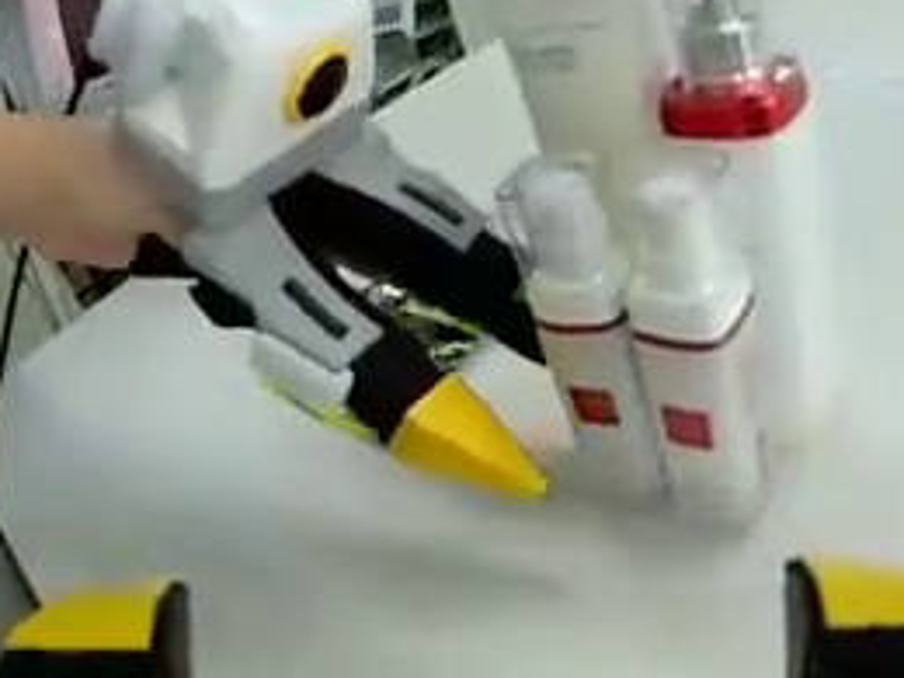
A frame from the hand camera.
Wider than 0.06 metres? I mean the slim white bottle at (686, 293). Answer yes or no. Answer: No
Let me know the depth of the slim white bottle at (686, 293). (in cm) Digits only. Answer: 17.1
